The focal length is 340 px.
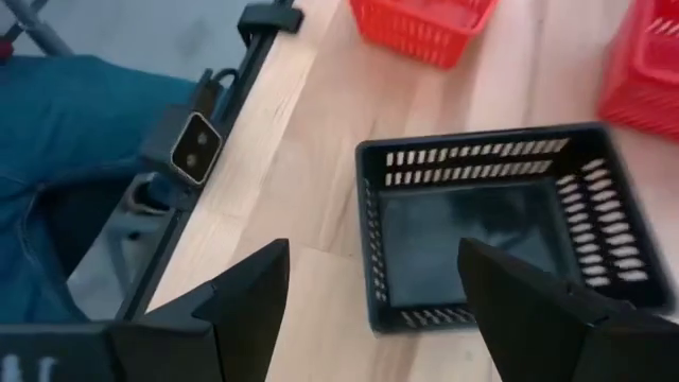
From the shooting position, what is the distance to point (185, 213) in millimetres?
262

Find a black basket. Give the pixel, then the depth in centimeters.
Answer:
(499, 222), 23.9 centimeters

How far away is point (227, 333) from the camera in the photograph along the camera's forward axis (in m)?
0.062

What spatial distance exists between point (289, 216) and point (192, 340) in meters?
0.205

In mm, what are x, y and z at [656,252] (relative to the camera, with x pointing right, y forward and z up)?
(162, 175, -29)

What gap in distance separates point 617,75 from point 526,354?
0.820 feet

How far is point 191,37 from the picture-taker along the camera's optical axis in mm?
1369

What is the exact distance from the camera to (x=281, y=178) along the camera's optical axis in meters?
0.266

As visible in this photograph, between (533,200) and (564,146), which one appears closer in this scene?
(564,146)

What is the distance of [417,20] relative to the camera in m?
0.250

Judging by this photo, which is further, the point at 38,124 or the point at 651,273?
the point at 38,124

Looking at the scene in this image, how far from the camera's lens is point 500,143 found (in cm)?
21.4

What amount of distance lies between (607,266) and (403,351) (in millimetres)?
131

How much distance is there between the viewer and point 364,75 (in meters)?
0.294

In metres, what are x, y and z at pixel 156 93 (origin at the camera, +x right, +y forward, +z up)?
(-0.317, 0.591, 0.173)

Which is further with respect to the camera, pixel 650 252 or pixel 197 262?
pixel 197 262

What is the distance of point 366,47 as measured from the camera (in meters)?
0.305

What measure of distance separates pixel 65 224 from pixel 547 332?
26.98 inches
